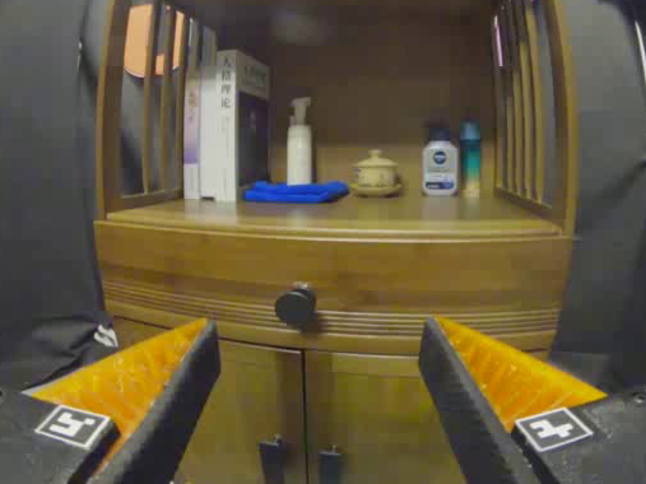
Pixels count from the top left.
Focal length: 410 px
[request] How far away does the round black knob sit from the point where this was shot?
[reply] about 38.7 cm
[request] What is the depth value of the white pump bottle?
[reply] about 69.4 cm
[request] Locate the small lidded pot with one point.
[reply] (376,173)
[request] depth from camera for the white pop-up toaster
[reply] I can't answer that: there isn't a white pop-up toaster in the photo.
